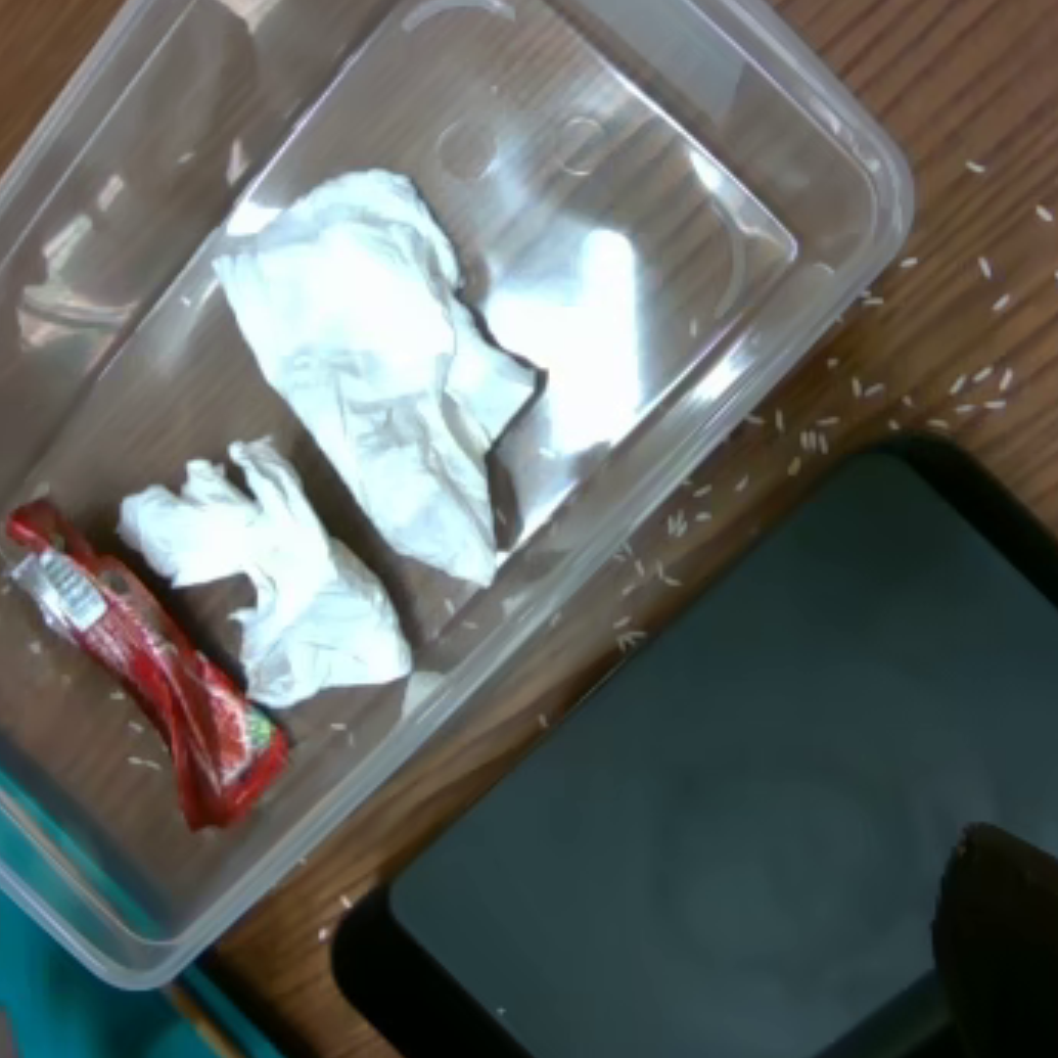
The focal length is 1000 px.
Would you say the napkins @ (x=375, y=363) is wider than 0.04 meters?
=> Yep
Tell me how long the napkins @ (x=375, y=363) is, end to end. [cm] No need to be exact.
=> 12 centimeters
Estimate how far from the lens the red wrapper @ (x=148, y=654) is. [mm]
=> 366 millimeters
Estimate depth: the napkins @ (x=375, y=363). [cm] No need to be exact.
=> 33 centimeters
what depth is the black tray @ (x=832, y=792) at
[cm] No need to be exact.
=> 34 centimeters
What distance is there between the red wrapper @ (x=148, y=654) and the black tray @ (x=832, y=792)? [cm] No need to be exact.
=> 25 centimeters
